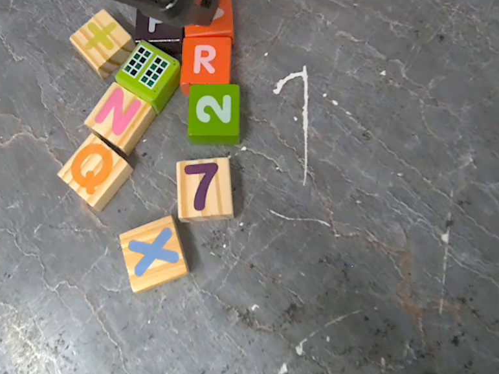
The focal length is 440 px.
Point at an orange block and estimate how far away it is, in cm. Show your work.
Location: (206, 53)
Edges: (182, 64), (230, 67)
Size in pixels = sqrt((230 - 182)^2 + (67 - 64)^2) = 48 px
Actual size: about 2.9 cm
Distance from the camera = focal length * actual size / size in pixels = 440 * 2.9 / 48 = 26.6 cm
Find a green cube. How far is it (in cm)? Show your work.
Location: (215, 99)
Edges: (214, 85), (214, 143)
Size in pixels = 143 - 85 = 58 px
Actual size: about 3.2 cm
Distance from the camera = focal length * actual size / size in pixels = 440 * 3.2 / 58 = 24.3 cm
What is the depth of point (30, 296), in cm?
24.0
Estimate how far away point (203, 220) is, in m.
0.239
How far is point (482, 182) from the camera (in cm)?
23.5
